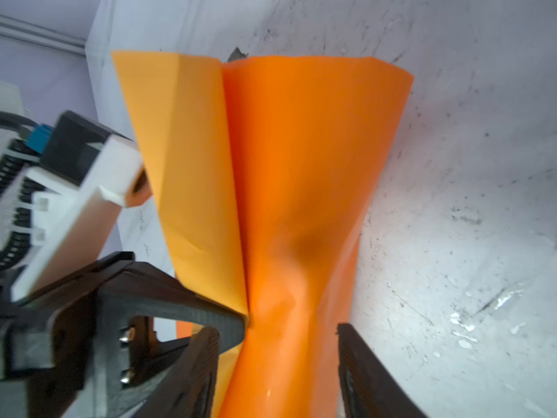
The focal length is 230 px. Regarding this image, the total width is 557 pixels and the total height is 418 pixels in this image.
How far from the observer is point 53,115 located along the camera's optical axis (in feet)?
1.761

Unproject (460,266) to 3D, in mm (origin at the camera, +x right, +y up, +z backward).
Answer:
(104, -30, -137)

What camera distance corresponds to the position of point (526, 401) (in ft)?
0.423

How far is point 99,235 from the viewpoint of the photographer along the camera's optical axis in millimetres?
138

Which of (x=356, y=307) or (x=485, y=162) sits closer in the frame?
(x=485, y=162)

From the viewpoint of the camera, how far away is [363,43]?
15.1cm

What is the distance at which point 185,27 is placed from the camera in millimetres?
273

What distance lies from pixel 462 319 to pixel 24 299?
22.6 cm

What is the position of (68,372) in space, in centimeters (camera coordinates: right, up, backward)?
(-9.7, -7.1, -10.9)

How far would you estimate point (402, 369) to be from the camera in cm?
16.9

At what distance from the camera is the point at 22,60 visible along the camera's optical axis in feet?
1.644

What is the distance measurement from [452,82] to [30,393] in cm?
23.3

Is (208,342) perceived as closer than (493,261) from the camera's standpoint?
Yes

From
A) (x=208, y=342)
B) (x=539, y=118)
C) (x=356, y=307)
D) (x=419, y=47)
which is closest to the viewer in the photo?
(x=208, y=342)

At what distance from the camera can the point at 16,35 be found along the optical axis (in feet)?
1.587

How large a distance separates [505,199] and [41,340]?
0.215 metres

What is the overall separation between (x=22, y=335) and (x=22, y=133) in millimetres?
95
